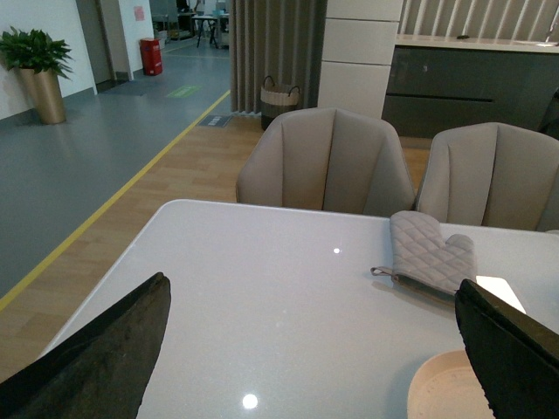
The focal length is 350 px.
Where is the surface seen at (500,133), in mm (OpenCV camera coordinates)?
(559, -205, 874)

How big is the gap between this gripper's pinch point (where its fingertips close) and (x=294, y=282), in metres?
0.51

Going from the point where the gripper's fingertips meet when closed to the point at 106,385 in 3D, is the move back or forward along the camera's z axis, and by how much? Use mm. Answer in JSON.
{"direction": "back", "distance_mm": 32}

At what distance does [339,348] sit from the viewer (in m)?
0.48

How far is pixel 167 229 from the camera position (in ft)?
2.45

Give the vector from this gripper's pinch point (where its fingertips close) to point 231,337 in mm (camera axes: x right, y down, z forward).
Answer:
(-76, 155, 396)

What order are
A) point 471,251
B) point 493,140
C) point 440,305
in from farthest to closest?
1. point 493,140
2. point 471,251
3. point 440,305

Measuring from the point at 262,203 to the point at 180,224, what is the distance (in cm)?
22.9

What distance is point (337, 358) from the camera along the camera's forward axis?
471 mm

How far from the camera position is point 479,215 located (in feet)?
2.98

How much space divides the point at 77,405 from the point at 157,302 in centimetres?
3.1

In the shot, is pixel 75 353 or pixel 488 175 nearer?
pixel 75 353

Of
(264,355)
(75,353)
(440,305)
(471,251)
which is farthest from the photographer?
(471,251)

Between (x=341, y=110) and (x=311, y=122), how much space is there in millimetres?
86

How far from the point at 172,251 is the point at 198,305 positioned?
0.16m

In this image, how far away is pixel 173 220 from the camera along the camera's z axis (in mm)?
778

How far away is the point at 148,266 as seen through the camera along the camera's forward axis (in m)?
0.63

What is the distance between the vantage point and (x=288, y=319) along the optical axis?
20.87 inches

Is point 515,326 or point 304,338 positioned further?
point 304,338

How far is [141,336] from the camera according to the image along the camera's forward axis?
83 millimetres

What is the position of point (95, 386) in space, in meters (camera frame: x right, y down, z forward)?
(-0.035, 0.033, 0.067)

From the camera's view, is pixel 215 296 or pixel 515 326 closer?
pixel 515 326

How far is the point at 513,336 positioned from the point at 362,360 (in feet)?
1.41

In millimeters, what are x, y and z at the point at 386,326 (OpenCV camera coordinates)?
(161, 169, 519)

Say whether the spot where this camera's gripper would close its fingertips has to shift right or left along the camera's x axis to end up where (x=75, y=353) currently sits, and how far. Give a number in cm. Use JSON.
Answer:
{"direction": "left", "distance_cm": 4.8}

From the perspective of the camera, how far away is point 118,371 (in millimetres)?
74

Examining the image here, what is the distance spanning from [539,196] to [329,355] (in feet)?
2.50
